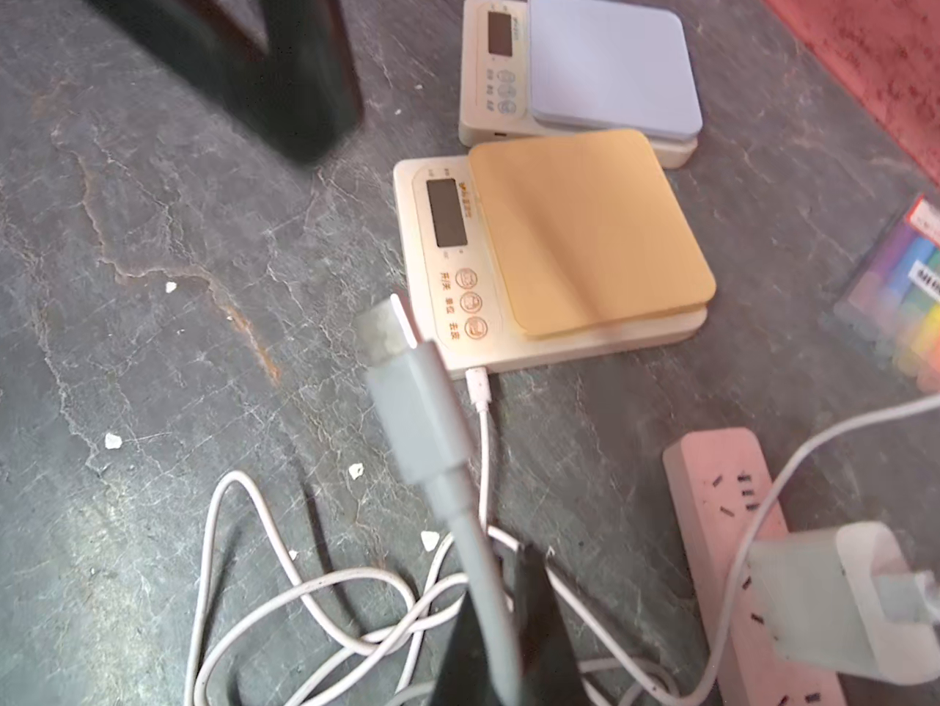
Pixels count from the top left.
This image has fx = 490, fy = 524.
To aim at the lavender-topped scale located at (x=599, y=73), where should the TCP go, across and up or down? Round it. Say it as you would aloud.
right seven centimetres / up seven centimetres
Along the direction of approach, how far does the lavender-topped scale located at (x=599, y=73) lie ahead of the tips? Round it. Say it as you would aloud.
thirty-two centimetres
how far to the tan-topped scale located at (x=561, y=254) from the fingertips
Round it. Say it as you would aloud.
twenty centimetres
